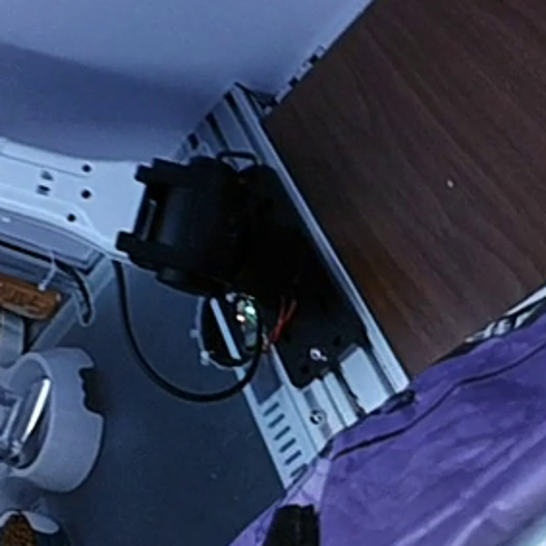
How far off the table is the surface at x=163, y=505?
0.0 cm.
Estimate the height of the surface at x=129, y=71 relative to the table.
10.3 cm.
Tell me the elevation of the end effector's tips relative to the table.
29.4 cm.
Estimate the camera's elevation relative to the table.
37.7 cm.
